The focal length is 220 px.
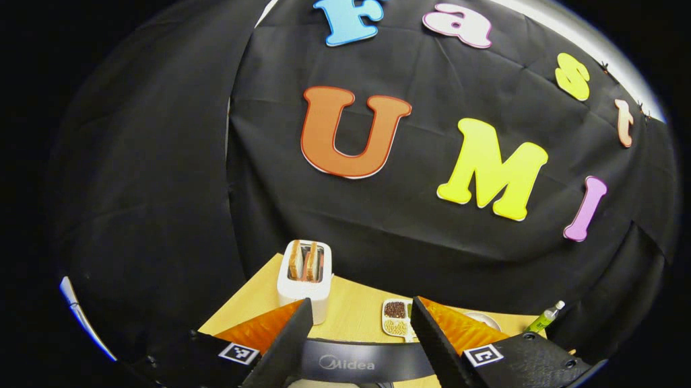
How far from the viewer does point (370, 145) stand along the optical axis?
60.7 cm

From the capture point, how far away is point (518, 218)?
526mm

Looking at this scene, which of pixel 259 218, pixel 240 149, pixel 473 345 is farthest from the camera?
pixel 259 218

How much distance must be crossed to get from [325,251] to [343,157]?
311 mm

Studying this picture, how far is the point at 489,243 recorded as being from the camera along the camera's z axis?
0.575 meters

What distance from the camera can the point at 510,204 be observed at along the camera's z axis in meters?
0.525

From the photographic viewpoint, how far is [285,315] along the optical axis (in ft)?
0.368

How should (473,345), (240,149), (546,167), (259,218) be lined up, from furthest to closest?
(259,218), (240,149), (546,167), (473,345)

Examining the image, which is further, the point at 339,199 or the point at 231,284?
the point at 231,284

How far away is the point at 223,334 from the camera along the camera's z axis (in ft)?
0.253

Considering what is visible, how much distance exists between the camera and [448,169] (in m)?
0.565

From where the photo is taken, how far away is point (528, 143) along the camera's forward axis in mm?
462

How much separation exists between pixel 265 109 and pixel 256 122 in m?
0.057

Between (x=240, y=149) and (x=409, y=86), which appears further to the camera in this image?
(x=240, y=149)

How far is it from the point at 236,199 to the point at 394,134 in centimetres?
62.9

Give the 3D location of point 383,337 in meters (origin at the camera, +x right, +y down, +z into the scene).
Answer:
(0.087, 0.415, 0.428)

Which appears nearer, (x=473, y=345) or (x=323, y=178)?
(x=473, y=345)

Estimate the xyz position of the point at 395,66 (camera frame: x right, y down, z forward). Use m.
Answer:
(0.133, -0.436, 0.523)

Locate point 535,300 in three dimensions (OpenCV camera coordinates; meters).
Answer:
(0.773, 0.488, 0.511)

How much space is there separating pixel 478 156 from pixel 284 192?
2.060 feet

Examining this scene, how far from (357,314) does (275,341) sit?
1.732 feet

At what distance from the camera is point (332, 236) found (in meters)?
0.711

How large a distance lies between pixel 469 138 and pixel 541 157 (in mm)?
265
